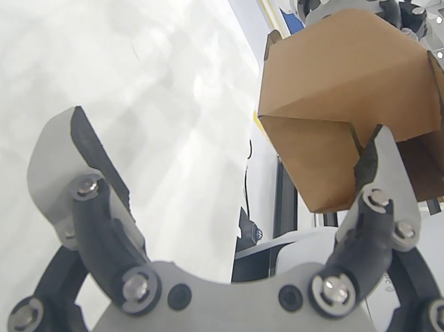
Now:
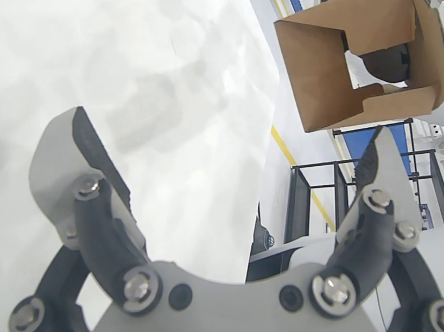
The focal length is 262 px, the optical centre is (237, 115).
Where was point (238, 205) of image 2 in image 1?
[218, 213]
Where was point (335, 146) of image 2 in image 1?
hidden
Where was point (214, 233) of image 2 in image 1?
[192, 248]
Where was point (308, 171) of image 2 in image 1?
hidden
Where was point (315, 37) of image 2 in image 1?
moved
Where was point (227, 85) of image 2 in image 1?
[200, 86]
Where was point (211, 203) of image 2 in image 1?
[188, 217]
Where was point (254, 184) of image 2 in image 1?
[235, 188]
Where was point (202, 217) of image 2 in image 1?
[178, 235]
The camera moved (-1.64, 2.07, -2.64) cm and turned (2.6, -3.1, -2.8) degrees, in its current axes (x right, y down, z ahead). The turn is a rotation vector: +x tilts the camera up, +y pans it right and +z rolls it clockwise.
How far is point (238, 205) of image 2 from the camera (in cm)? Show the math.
Same point in image 1: (218, 213)
Lens distortion: small
Corrected for the turn = (218, 213) rotated by (-2.6, 3.1, 2.8) degrees = (227, 226)
Shift in y = 226 - 205 = 21 px
Pixels from centre = 226 - 115 = 111 px
Depth = (focal length * move down - pixels from centre * move ahead) / shift = (262 * 2.07 - 111 * (-2.64)) / 21 = (542.34 - (-293.04)) / 21 = 835.38 / 21 = 39.8 cm
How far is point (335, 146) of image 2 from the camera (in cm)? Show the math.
Same point in image 1: hidden, so can't triangulate
Depth by eye ~ 400.6 cm
